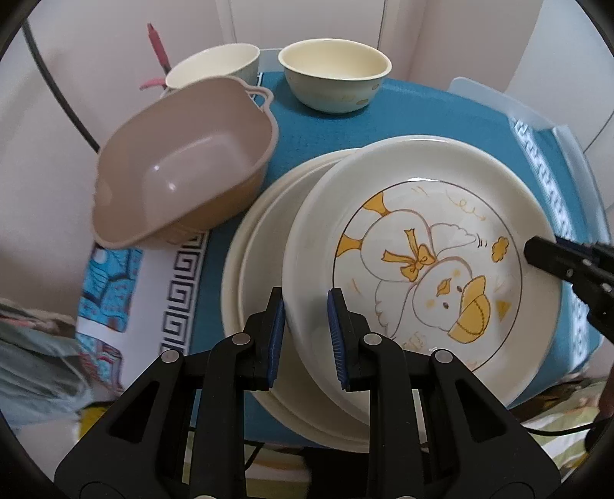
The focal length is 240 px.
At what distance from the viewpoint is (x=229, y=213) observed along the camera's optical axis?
0.157 meters

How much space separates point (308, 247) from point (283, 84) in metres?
0.241

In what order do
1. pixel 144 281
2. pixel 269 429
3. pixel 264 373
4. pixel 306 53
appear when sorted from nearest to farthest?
1. pixel 264 373
2. pixel 269 429
3. pixel 144 281
4. pixel 306 53

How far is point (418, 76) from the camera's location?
2.571ft

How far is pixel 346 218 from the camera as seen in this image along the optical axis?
0.141 meters

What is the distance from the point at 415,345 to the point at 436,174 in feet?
0.382

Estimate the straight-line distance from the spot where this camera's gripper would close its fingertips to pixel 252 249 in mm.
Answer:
46

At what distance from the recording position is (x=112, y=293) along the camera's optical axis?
15.6 centimetres

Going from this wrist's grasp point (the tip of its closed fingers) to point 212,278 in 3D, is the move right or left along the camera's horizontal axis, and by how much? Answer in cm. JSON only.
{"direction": "left", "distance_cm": 7.2}

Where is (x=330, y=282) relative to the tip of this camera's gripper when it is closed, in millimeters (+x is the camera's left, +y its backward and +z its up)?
(-12, 0, 12)

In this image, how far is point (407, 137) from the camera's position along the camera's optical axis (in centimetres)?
13.6

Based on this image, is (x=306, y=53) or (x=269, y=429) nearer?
(x=269, y=429)

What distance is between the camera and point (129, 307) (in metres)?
0.152

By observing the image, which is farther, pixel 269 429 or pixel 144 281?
pixel 144 281

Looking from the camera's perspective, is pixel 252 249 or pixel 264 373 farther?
pixel 252 249

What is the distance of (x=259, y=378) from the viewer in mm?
63

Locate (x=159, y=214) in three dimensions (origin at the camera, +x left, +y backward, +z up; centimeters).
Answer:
(13.3, -17.8, 2.4)

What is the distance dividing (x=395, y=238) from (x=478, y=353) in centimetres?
10.0

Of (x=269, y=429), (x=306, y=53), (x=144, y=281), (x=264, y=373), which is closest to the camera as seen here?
(x=264, y=373)

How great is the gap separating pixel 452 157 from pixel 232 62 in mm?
261

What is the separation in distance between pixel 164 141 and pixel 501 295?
30.7cm

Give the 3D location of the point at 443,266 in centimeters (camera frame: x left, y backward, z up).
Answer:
(-8.8, -13.7, -1.6)

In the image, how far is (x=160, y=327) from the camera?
14.7 cm

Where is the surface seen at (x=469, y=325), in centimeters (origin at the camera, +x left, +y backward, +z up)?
(-10.5, -12.0, -5.4)

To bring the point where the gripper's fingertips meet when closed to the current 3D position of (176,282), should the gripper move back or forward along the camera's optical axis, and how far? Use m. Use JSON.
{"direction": "forward", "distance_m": 0.032}

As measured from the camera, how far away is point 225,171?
19.6 cm

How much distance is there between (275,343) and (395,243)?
0.097 meters
